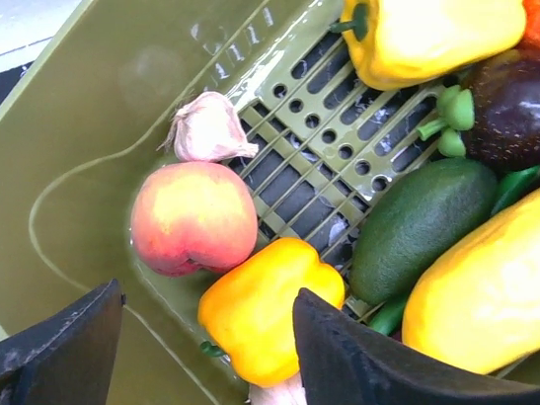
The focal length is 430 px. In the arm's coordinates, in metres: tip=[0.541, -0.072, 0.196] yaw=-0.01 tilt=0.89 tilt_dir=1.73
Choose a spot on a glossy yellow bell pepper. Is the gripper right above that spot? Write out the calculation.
Glossy yellow bell pepper: pixel (245, 306)
Where the gripper would land: (244, 273)
Offset right in the picture: about 0.001 m
Offset up in the picture: about -0.018 m
Picture right, in the arm's axes = (cos(yaw), sin(yaw)) = (cos(-0.01), sin(-0.01)) = (1.000, -0.010)
Picture up, in the arm's axes = (-sin(yaw), cos(yaw)) = (0.010, 1.000)
Move = offset right * picture right + offset up * picture up = 0.001 * (1.000, -0.010) + (-0.018) * (0.010, 1.000) = (0.001, -0.018) m
Goal = tip + move = (0.541, -0.072) + (0.001, -0.018) = (0.542, -0.090) m
Distance to move = sqrt(0.001^2 + (-0.018)^2) = 0.018 m
Lined up (within 0.02 m)? 0.018 < 0.02, so yes
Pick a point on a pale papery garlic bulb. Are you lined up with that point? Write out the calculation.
Pale papery garlic bulb: pixel (207, 138)
Where the gripper would land: (244, 273)
Offset right in the picture: about -0.026 m
Offset up in the picture: about 0.082 m
Picture right, in the arm's axes = (cos(yaw), sin(yaw)) = (cos(-0.01), sin(-0.01)) = (1.000, -0.010)
Picture up, in the arm's axes = (-sin(yaw), cos(yaw)) = (0.010, 1.000)
Move = offset right * picture right + offset up * picture up = -0.026 * (1.000, -0.010) + 0.082 * (0.010, 1.000) = (-0.025, 0.082) m
Goal = tip + move = (0.541, -0.072) + (-0.025, 0.082) = (0.516, 0.010) m
Distance to move = sqrt((-0.025)^2 + 0.082^2) = 0.086 m
Lined up (within 0.02 m)? 0.086 >= 0.02, so no
